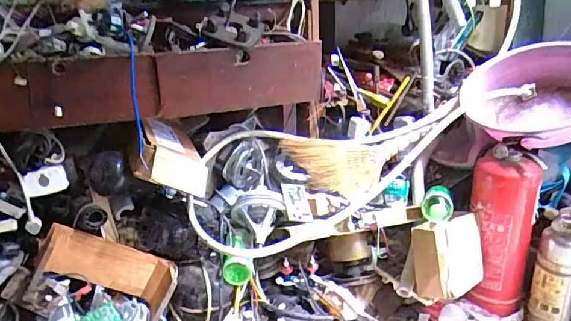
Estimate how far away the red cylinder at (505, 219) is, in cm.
113.2
